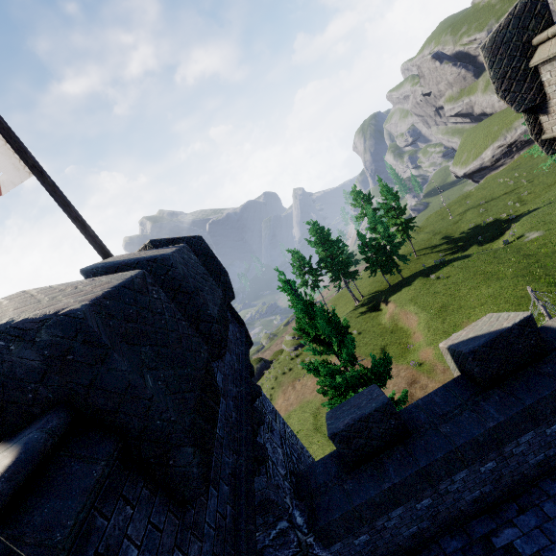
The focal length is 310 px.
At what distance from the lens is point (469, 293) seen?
28.6m

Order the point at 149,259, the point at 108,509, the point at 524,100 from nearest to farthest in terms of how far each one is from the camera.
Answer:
1. the point at 108,509
2. the point at 149,259
3. the point at 524,100

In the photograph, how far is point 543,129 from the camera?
7.73m

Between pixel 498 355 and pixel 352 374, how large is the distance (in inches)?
257

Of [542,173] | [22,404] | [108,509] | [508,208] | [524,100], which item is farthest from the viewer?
[542,173]

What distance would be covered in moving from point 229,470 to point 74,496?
2.09m

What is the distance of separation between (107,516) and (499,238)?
46.6 metres

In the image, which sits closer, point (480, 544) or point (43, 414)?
point (43, 414)

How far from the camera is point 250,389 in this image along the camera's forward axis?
601 cm

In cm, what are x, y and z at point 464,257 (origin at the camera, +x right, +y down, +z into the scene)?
(2056, -215, 3446)

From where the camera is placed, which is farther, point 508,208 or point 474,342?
point 508,208

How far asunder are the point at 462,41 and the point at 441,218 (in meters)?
52.7

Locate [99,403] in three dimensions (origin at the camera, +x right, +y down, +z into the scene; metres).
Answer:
(-1.31, 0.92, 2.19)

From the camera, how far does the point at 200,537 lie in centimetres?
248

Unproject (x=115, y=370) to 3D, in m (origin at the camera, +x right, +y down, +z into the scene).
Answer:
(-1.16, 0.66, 2.15)

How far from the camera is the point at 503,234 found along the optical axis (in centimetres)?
3821

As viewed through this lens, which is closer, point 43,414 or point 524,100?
point 43,414

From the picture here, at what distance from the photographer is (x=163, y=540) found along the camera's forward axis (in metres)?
2.15

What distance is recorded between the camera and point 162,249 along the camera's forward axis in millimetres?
5343

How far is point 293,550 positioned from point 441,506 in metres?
2.82

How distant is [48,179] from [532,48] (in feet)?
34.6

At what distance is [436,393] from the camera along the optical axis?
644 cm

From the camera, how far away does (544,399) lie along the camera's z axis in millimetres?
5266
